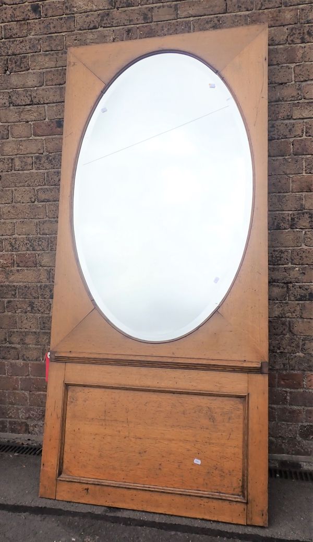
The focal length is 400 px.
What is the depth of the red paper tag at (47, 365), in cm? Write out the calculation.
Endpoints: (47, 351), (46, 382)
Real size ≈ 12.9 cm
Apparent size = sqrt((47 - 46)^2 + (382 - 351)^2) = 31 px
Depth = focal length * real size / apparent size = 400 * 12.9 / 31 = 166.5 cm
